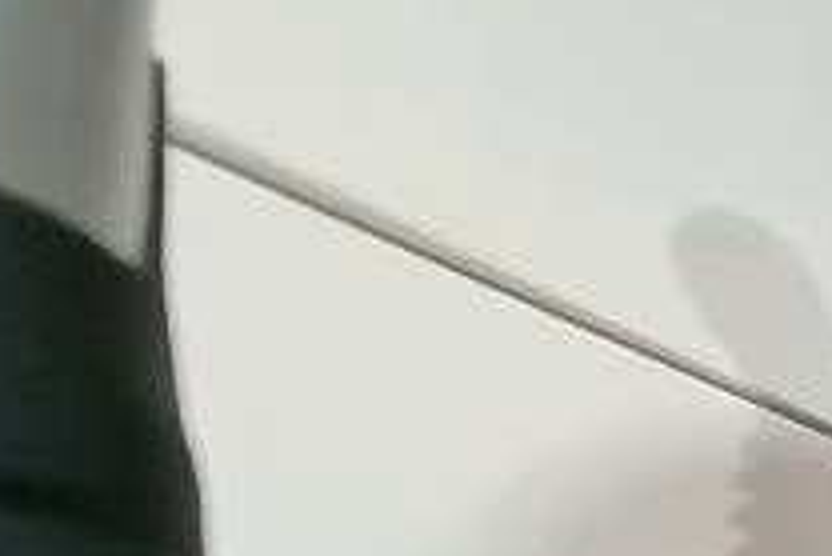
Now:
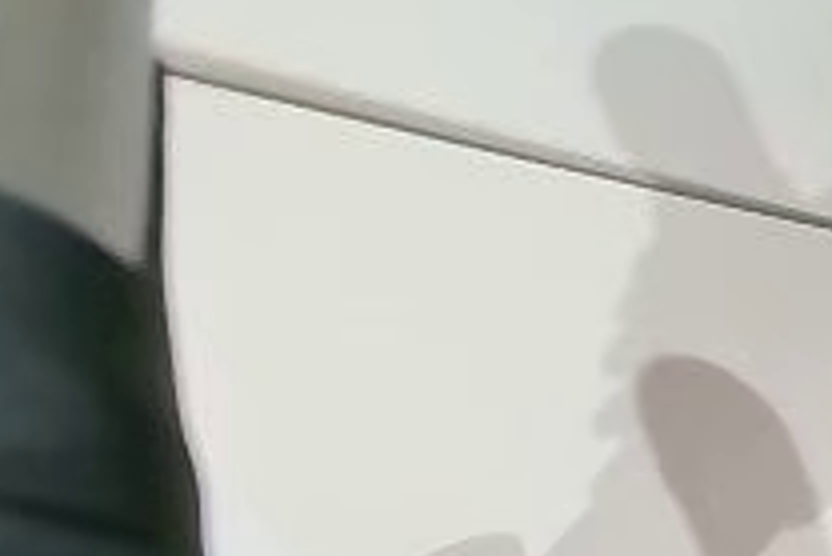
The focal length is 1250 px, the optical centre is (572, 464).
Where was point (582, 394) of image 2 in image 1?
[440, 504]
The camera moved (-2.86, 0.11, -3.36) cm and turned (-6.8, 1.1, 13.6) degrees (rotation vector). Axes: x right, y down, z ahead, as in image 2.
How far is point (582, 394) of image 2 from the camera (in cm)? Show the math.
In image 1: (440, 504)
Lens distortion: small
With the camera's turn undone = (440, 504) rotated by (6.8, -1.1, -13.6) degrees = (411, 390)
Parallax in x = 411 − 582 = -171 px
Pixels from centre = 411 − 572 = -161 px
Depth = (focal length × move right − pixels from centre × move ahead) / parallax = (1250 × (-2.86) − (-161) × (-3.36)) / (-171) = (-3575 − 540.96) / (-171) = -4115.96 / (-171) = 24.1 cm
